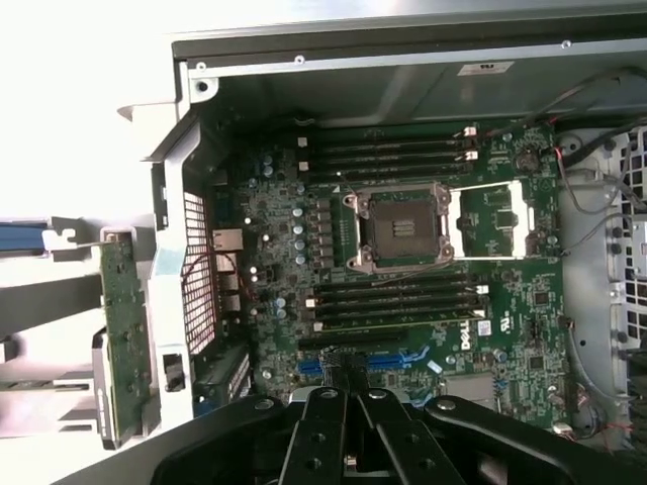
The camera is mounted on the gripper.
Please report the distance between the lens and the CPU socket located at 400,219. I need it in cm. 35.1 centimetres
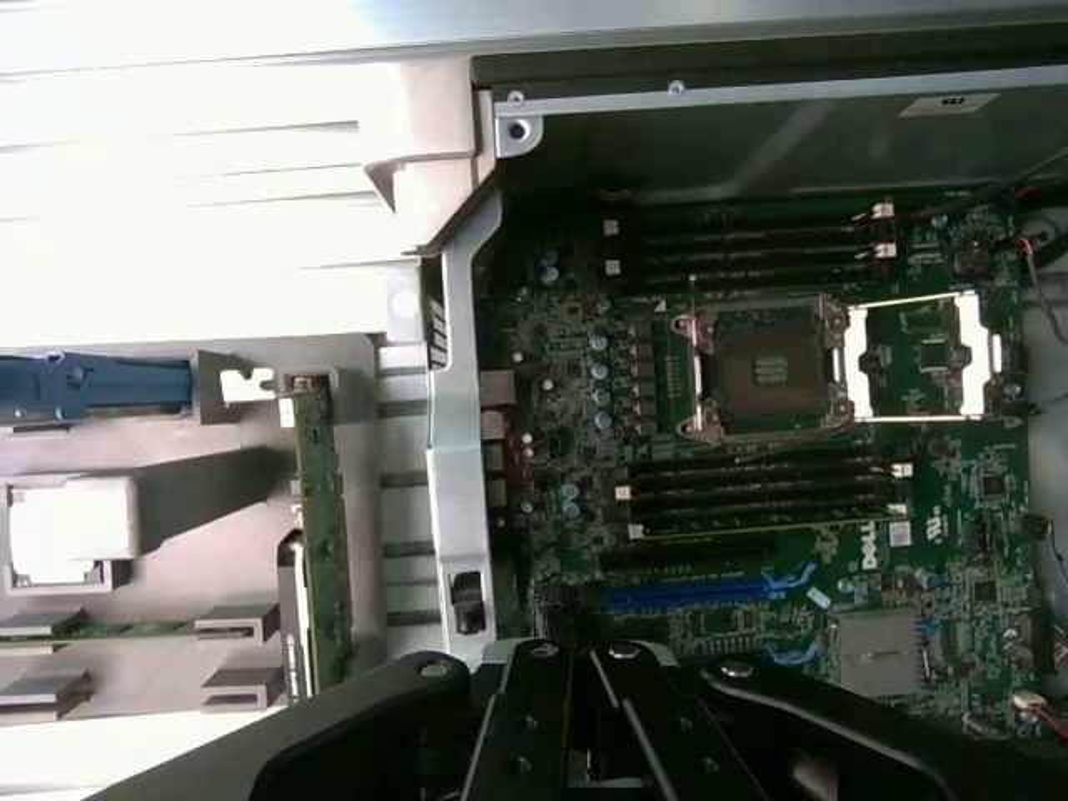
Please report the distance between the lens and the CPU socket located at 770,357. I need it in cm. 35.2 centimetres
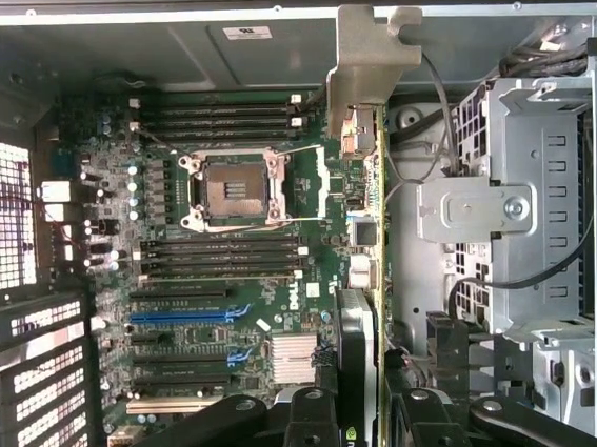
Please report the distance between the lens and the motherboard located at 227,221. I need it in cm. 38.4 centimetres
